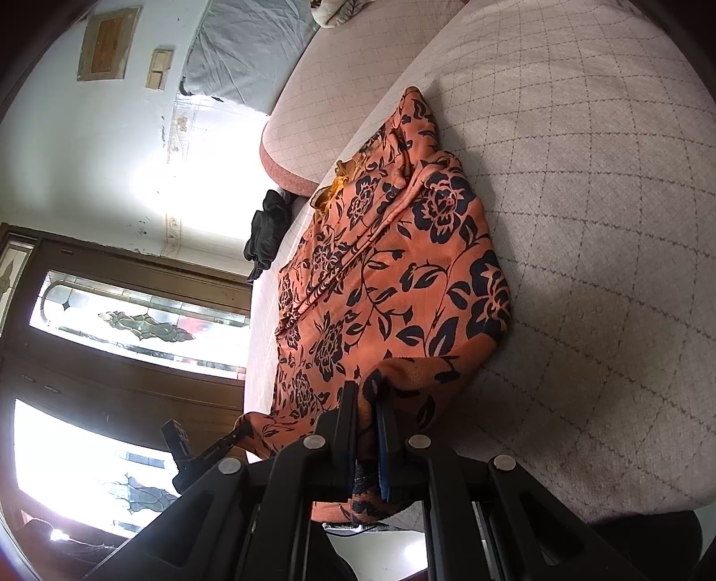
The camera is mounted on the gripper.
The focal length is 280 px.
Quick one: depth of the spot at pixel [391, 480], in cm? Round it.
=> 7 centimetres
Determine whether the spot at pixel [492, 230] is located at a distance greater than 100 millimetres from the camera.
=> yes
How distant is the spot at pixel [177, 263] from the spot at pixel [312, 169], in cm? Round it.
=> 110 centimetres
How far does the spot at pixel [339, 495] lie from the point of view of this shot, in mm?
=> 68 millimetres
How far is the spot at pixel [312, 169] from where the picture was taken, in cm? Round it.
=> 66 centimetres
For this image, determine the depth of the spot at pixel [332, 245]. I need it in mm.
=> 405 millimetres
